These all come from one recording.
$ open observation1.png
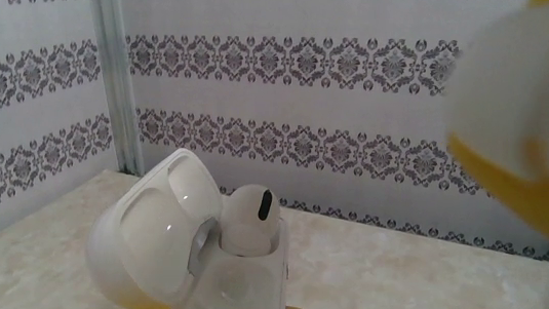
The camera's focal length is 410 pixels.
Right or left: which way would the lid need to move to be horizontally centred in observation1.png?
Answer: right
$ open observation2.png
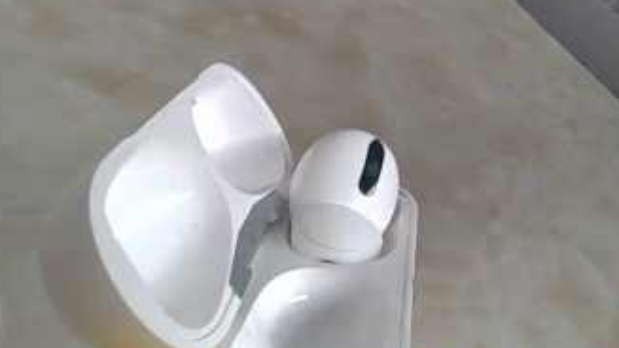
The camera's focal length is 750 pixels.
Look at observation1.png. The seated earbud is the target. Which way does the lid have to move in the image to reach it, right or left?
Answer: right
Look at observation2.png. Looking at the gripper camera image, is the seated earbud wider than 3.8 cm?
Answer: no
